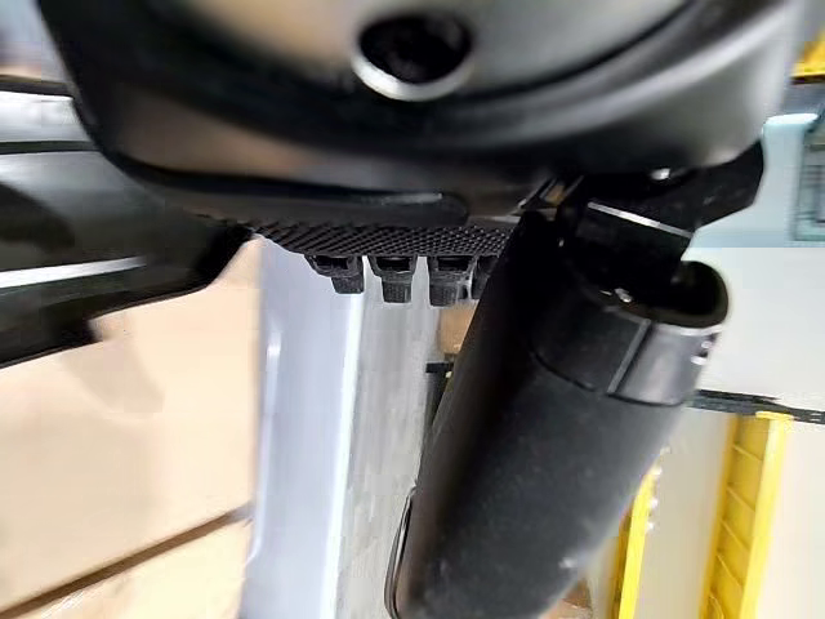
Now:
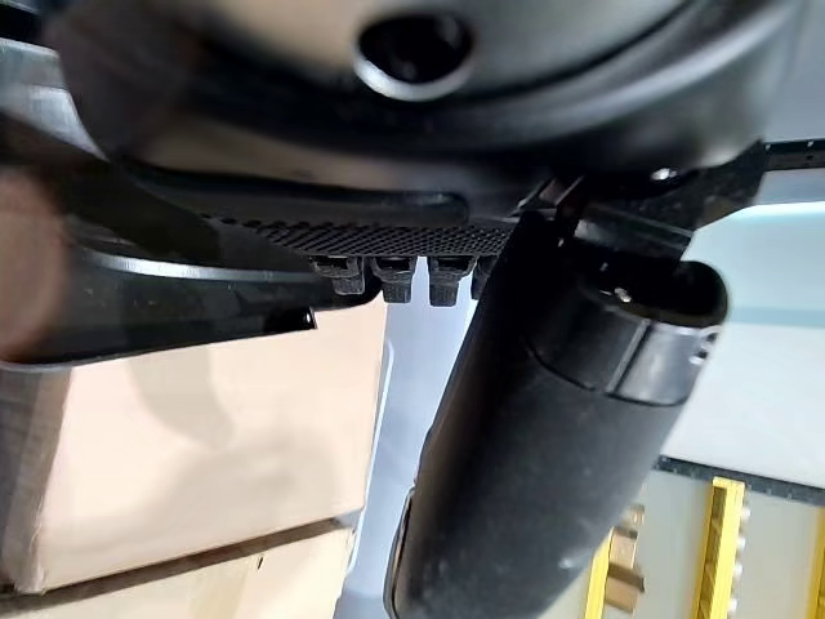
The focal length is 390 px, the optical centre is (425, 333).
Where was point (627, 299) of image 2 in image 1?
on the gripper
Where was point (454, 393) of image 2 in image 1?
on the gripper
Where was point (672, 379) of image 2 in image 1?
on the gripper
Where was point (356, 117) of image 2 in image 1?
on the gripper
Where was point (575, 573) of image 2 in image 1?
on the gripper
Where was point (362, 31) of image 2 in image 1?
on the gripper
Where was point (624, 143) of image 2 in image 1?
on the gripper
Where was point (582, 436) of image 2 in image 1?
on the gripper
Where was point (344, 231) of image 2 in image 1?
on the gripper
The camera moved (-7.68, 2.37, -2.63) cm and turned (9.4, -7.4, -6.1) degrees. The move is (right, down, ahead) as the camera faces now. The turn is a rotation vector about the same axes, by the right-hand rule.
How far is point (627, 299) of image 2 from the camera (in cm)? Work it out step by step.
In image 1: it moves with the camera, so can't triangulate
Estimated depth ~ 6.2 cm
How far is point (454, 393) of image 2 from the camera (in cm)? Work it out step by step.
In image 1: it moves with the camera, so can't triangulate
Estimated depth ~ 8.5 cm
